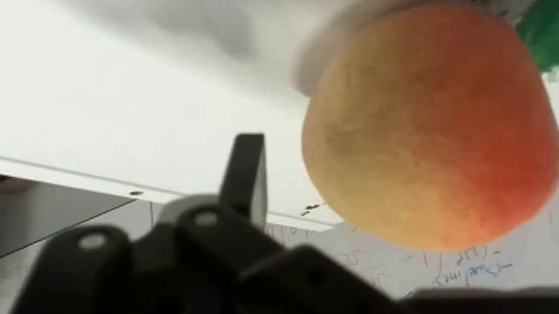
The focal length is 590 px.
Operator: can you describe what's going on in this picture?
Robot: a tilted close-up shows a round, peach-like thing in yellow and red next to a white surface. part of a black gripper is blurry in the foreground, and there's handwriting on a pale surface behind. a bit of something green shows at the top right.
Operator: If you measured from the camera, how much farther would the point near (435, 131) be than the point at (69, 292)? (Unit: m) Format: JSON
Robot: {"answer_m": 0.072}
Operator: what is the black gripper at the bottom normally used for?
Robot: grabbing and holding things
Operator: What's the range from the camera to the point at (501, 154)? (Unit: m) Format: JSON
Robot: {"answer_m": 0.167}
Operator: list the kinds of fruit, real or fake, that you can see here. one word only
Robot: peach
